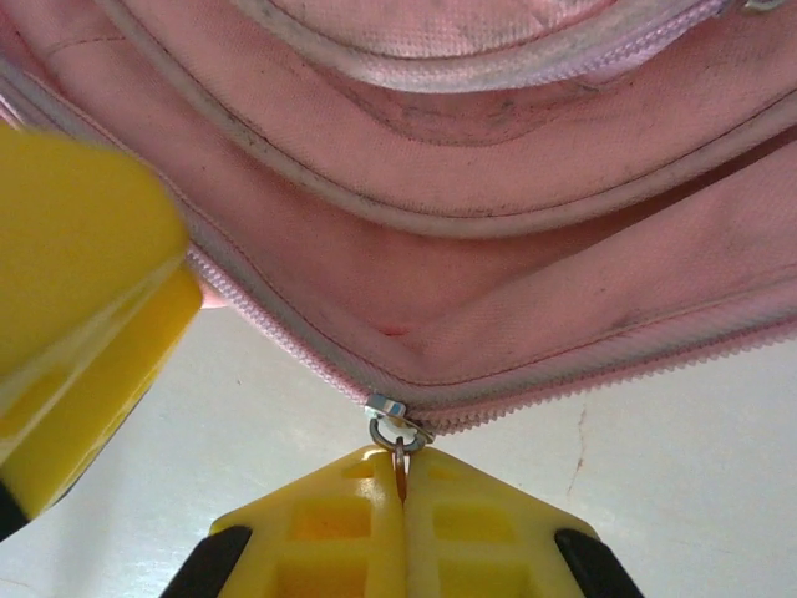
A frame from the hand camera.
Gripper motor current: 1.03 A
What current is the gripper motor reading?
1.03 A
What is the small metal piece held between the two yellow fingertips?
a zipper pull
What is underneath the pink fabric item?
a white surface
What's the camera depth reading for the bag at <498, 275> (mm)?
108
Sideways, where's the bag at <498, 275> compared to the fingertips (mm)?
right 21
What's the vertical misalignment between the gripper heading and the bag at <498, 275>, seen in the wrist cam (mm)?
up 28
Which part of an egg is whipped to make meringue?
the egg white
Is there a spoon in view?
No, there is no spoon in view.
